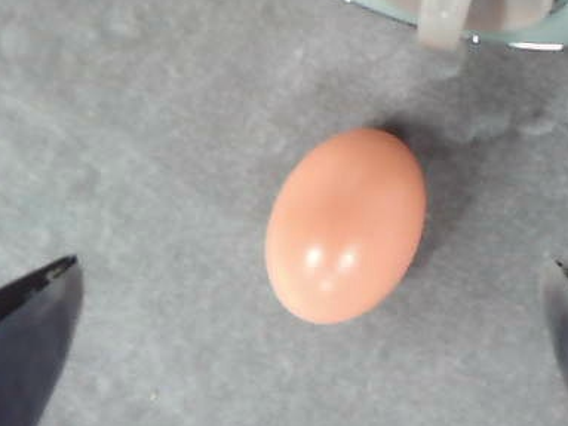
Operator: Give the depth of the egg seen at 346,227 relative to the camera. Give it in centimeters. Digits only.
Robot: 18.1
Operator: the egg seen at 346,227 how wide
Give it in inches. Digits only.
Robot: 1.7
